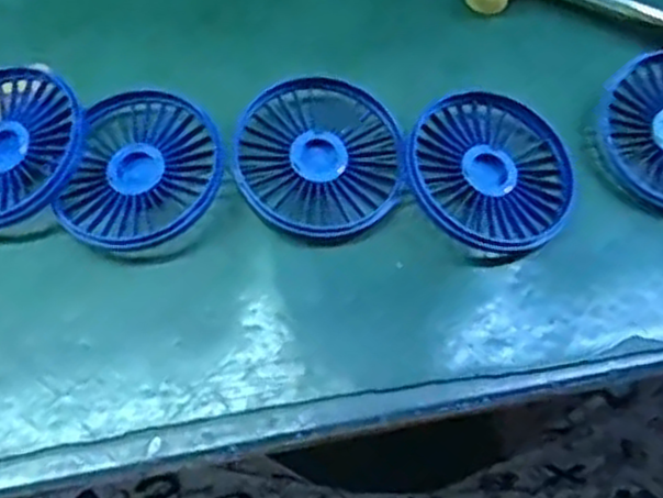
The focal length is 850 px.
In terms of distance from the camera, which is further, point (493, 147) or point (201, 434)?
point (493, 147)

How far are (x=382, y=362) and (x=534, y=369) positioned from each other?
7.3cm

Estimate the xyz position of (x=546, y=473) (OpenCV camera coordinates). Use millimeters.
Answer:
(154, 160, 617)

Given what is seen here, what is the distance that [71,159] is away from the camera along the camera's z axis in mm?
418

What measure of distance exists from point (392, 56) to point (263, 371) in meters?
0.200

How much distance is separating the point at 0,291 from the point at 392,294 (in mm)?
190

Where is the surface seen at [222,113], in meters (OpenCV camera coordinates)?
(-0.060, -0.074, 0.467)

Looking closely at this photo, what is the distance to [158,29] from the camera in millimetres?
482

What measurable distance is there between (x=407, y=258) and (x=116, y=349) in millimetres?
148

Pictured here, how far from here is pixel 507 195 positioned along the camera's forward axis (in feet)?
1.415

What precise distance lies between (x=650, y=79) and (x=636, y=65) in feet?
0.035

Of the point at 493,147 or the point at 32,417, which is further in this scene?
the point at 493,147

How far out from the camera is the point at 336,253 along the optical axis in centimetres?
42.3

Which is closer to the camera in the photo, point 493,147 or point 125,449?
point 125,449

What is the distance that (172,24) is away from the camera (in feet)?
1.587

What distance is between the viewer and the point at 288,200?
427 millimetres

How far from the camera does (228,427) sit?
38.9cm

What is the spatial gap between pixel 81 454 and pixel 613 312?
10.26 inches

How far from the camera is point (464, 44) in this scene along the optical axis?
1.605 ft

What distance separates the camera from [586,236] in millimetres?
433

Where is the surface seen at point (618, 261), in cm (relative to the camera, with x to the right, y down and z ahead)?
(14.4, 0.6, 43.2)
